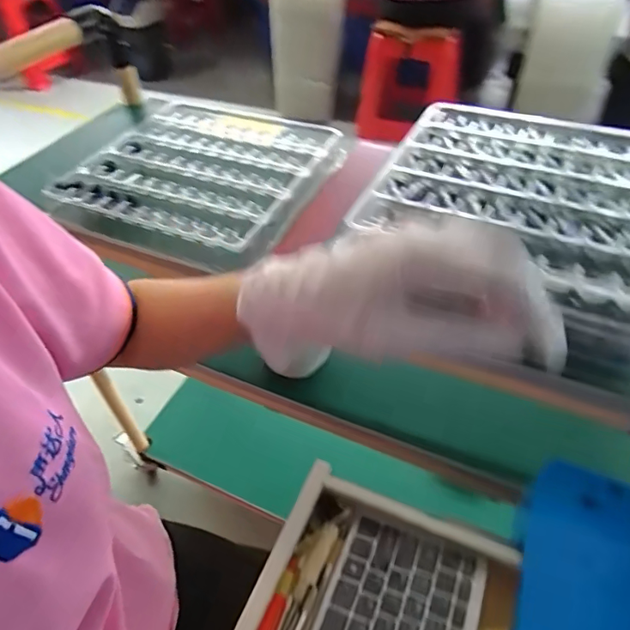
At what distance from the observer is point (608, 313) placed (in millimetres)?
325

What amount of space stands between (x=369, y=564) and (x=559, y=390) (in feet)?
0.713

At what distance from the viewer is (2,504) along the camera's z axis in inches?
8.75

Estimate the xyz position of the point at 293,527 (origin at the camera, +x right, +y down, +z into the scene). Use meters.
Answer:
(-0.019, 0.191, 0.434)

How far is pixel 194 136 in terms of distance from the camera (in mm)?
601

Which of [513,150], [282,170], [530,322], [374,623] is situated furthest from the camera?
[282,170]

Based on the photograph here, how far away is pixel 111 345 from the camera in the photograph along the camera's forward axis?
0.337 metres

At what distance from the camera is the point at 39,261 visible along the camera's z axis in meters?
0.282

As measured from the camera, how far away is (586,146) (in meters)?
0.451

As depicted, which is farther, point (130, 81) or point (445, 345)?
point (130, 81)

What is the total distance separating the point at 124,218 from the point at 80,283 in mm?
187

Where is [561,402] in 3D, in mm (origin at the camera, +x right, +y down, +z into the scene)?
(193, 69, 378)

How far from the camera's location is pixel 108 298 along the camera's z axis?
1.094 ft

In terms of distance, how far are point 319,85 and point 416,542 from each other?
2252mm

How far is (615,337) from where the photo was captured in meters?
0.330

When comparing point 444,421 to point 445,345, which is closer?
point 445,345

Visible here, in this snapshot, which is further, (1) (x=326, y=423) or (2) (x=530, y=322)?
(1) (x=326, y=423)

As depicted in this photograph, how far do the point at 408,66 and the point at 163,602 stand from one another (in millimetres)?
1844

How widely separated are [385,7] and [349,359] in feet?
5.924

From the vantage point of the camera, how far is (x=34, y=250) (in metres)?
0.279

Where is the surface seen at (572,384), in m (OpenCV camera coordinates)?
(0.191, 0.051, 0.357)

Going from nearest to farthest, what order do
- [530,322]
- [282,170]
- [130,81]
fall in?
[530,322] < [282,170] < [130,81]

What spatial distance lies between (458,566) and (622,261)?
0.917 feet
